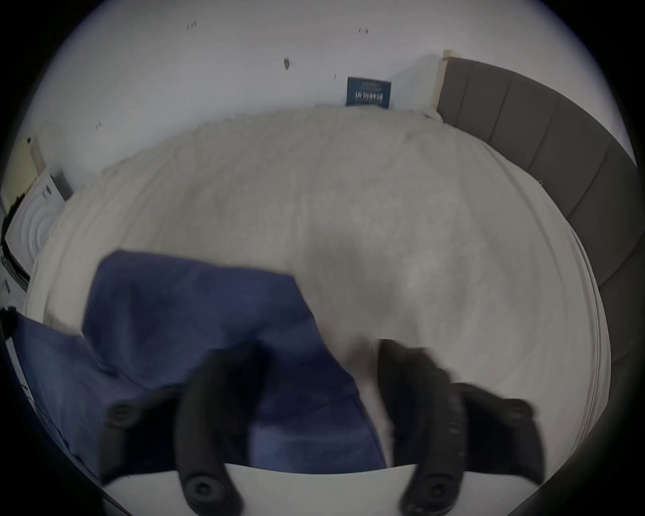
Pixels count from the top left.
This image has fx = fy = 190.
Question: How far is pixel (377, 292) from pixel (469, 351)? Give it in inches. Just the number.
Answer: 3.3

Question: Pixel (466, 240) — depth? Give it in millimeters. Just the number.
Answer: 151

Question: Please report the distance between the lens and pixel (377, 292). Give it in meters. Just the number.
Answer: 0.126

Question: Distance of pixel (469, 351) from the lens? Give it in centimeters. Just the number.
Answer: 9.9

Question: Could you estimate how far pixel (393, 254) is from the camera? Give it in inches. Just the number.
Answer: 5.6

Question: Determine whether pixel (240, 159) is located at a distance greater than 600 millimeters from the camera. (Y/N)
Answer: N

